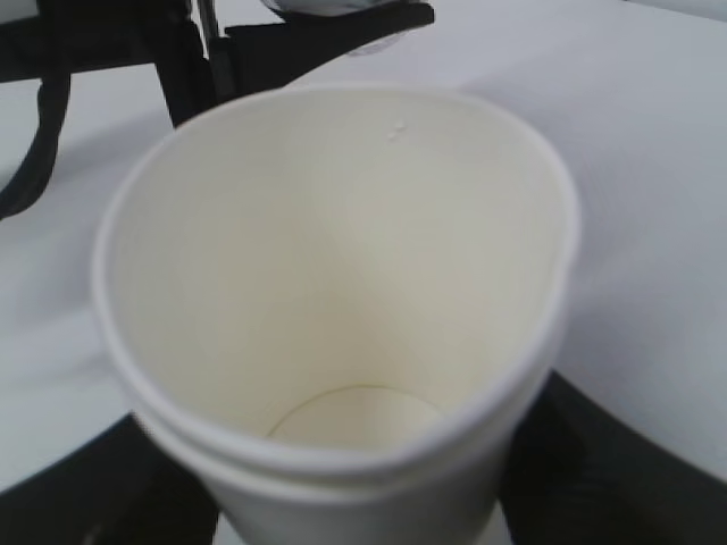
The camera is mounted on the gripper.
If I'm looking through this camera, how far away is the spot at <595, 252>?
1: 318 mm
2: 112 mm
3: 225 mm
4: 159 mm
Answer:
3
I need to know: is the spot at <90, 190> nearer the camera than the spot at <701, 288> is?
1: Yes
2: No
Answer:
2
How far apart, point to point, are the spot at <619, 209> and the spot at <97, 134>?
1: 605 mm
2: 347 mm
Answer:
2
